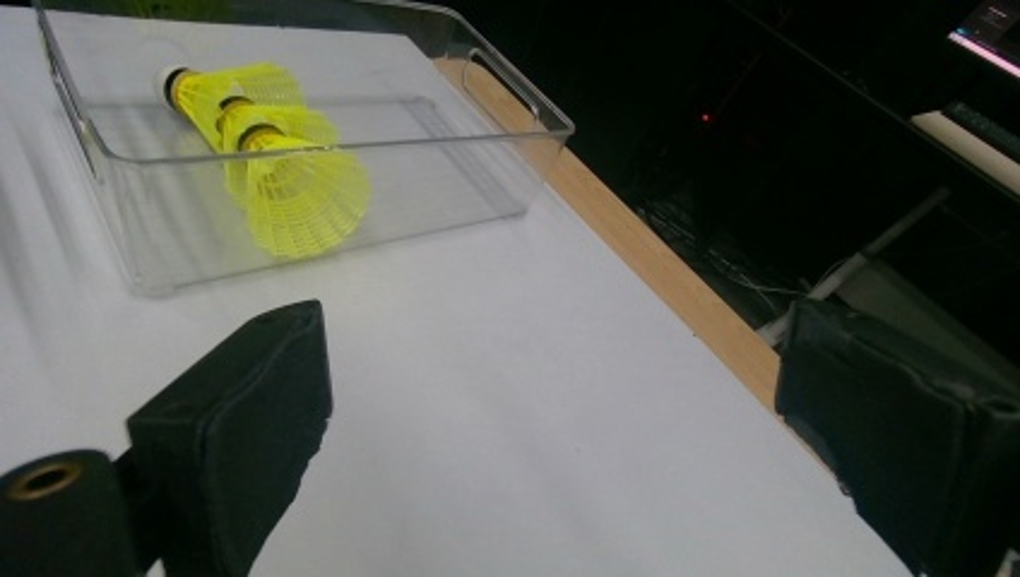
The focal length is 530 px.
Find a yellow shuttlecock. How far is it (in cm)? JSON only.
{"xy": [196, 90], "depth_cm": 29.0}
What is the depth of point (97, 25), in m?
0.34
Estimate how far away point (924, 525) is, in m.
0.07
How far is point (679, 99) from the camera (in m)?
1.48
